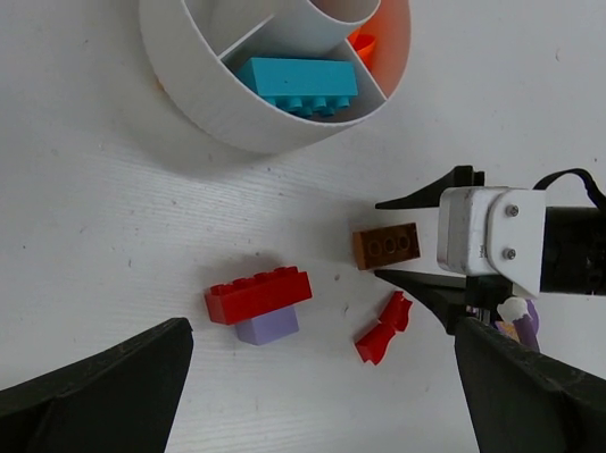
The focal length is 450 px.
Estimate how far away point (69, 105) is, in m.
0.25
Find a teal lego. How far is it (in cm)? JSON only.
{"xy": [305, 87], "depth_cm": 23.6}
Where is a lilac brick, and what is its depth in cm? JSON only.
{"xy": [267, 328], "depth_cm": 29.1}
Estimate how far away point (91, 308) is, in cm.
25.9
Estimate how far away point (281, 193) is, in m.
0.33
